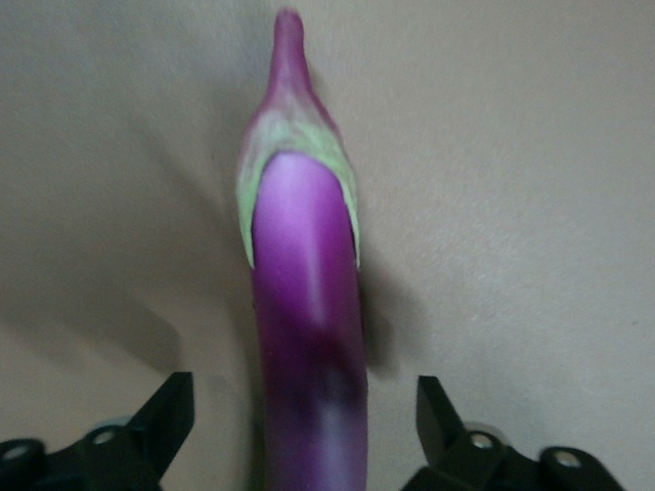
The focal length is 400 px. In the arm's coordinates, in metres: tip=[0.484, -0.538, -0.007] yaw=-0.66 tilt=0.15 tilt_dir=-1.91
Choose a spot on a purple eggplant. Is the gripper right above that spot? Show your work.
Purple eggplant: at (307, 349)
Spot straight below the gripper: (305, 399)
Offset right in the picture ≈ 0.003 m
Offset up in the picture ≈ 0.044 m
Picture right, in the arm's axes = (cos(yaw), sin(yaw)) = (cos(-0.66), sin(-0.66)) = (0.790, -0.613)
Picture up, in the arm's axes = (-sin(yaw), cos(yaw)) = (0.613, 0.790)
Move = offset right × picture right + offset up × picture up = 0.003 × (0.790, -0.613) + 0.044 × (0.613, 0.790) = (0.029, 0.033) m
Goal = tip + move = (0.484, -0.538) + (0.029, 0.033) = (0.513, -0.505) m
Length of the move = √(0.029² + 0.033²) = 0.044 m
Lined up (within 0.02 m)? 0.044 ≥ 0.02, so no
